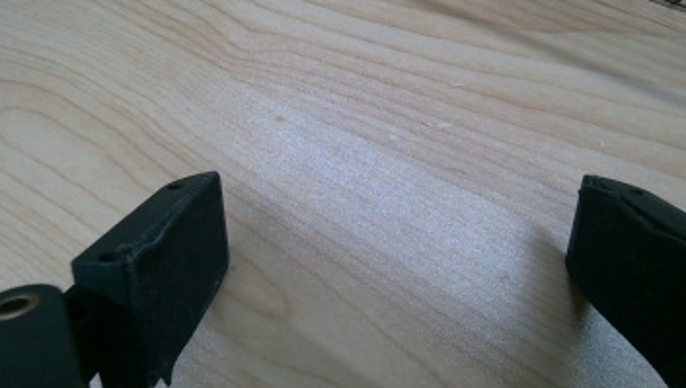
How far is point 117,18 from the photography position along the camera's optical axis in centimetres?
13.8

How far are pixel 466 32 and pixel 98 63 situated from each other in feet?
0.375

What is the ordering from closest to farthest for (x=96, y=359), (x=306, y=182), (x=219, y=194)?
(x=96, y=359)
(x=219, y=194)
(x=306, y=182)

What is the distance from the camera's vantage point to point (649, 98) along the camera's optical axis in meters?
0.118

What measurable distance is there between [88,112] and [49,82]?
0.060ft

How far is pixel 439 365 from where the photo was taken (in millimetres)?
91

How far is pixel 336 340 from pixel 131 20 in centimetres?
11.9

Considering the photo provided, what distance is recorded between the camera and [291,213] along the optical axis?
10.7 cm

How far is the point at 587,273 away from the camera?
0.278 feet

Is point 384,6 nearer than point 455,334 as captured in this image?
No

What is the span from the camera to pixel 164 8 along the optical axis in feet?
0.459

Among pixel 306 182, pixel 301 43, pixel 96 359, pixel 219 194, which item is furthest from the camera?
pixel 301 43

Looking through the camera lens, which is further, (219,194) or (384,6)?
(384,6)

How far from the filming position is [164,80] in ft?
0.415

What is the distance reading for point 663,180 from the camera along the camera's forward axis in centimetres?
10.7

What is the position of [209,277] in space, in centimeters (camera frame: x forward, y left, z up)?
(8.4, 2.6, -1.6)

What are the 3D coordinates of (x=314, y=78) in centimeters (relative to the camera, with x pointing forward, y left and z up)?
(12.5, 0.8, 3.4)

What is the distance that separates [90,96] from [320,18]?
0.073 meters

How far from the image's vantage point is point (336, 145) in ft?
0.378

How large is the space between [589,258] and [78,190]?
0.400ft

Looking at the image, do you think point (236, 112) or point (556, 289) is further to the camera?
point (236, 112)

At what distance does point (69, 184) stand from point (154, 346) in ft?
0.231

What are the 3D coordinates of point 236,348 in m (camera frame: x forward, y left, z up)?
(0.094, 0.023, -0.034)
